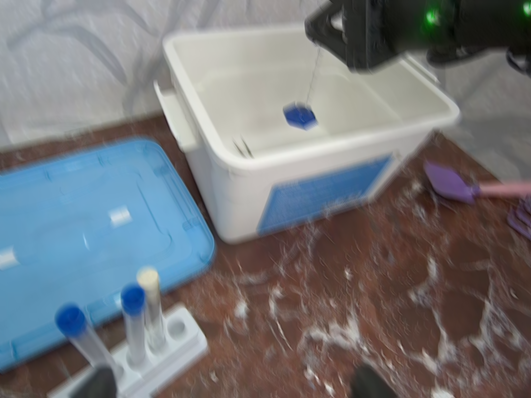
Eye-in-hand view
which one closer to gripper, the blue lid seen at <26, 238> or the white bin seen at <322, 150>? white bin
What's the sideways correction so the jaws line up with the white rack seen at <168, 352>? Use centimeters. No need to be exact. left 6
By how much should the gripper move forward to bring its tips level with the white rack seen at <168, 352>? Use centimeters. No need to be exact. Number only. 15
